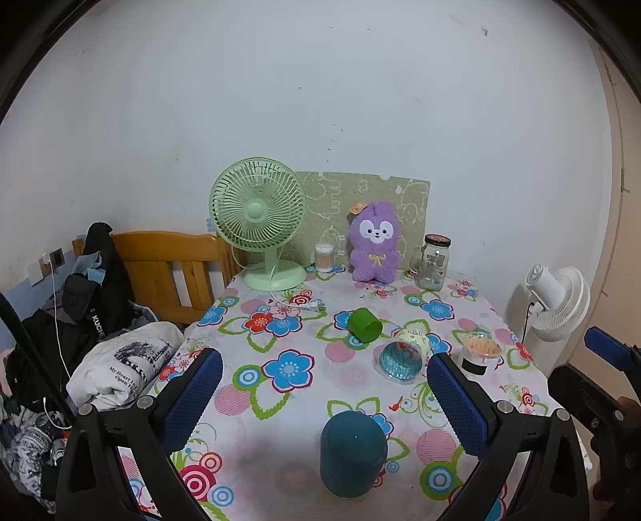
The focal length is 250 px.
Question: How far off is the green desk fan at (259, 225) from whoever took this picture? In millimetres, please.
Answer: About 504 millimetres

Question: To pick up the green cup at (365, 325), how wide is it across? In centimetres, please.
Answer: About 6.7 centimetres

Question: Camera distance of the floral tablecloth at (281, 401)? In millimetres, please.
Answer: About 320 millimetres

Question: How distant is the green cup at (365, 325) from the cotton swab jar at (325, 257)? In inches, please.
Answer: About 12.8 inches

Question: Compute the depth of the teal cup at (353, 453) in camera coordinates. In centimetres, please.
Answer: About 15.6 centimetres

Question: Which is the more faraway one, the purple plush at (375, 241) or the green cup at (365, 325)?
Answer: The purple plush

